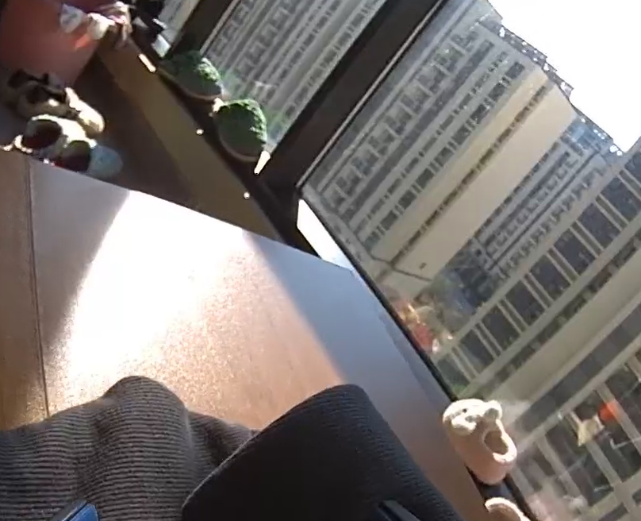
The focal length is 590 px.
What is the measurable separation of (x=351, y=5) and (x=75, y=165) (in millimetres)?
816

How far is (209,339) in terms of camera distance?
28.2cm

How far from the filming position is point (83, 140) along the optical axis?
1396 millimetres

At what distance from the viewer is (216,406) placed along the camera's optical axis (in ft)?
0.812

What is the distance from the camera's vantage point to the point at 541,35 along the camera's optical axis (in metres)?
1.170

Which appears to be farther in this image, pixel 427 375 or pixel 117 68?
pixel 117 68

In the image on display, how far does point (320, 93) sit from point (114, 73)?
914mm

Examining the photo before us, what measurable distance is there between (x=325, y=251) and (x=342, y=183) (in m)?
0.189

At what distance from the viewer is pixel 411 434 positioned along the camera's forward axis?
0.333 meters

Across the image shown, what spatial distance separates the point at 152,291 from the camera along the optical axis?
28.5 cm

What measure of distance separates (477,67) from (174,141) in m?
0.859

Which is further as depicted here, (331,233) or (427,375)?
(331,233)

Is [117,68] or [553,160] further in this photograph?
[117,68]

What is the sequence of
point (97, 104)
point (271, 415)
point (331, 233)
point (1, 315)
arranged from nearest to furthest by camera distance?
1. point (1, 315)
2. point (271, 415)
3. point (331, 233)
4. point (97, 104)

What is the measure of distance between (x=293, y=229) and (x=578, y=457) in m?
0.797

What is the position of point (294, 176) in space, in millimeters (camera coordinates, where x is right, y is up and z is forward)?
(-60, 208, 1469)

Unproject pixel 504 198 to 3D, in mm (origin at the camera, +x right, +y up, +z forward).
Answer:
(385, 137, 1202)

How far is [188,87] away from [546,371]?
1.249 m

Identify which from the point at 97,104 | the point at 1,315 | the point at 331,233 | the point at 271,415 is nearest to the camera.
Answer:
the point at 1,315

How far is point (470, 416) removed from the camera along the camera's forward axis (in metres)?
1.049

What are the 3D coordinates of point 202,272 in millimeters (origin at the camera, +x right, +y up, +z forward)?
(-65, -6, 326)

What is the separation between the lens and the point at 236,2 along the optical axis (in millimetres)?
1778

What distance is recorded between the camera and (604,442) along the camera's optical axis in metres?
1.044
